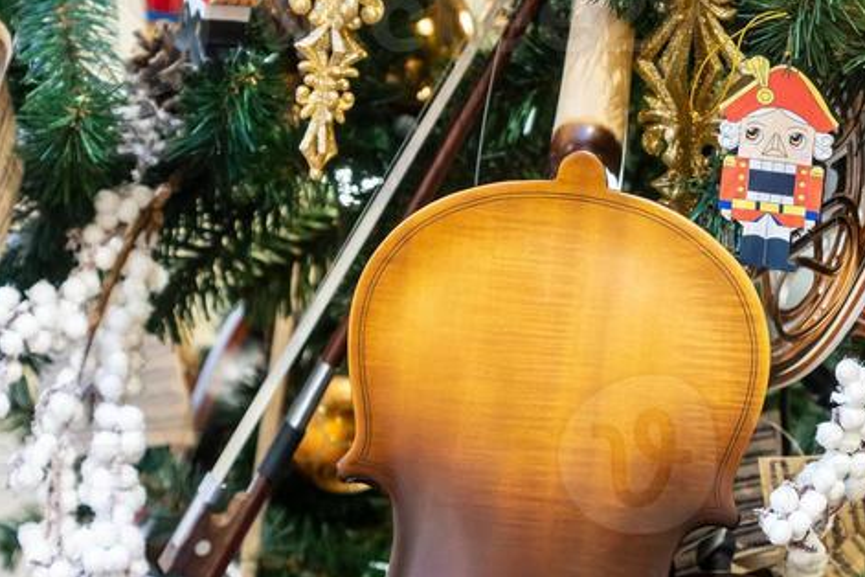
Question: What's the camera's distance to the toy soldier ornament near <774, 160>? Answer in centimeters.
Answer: 105.3cm

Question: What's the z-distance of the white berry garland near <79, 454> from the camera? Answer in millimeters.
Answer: 1187mm

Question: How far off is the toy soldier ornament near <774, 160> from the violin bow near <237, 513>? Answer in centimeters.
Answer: 28.1cm

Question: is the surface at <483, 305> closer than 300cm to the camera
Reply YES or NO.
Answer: YES

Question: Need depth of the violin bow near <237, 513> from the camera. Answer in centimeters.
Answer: 116.6cm

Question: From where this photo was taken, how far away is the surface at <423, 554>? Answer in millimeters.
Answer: 1057mm

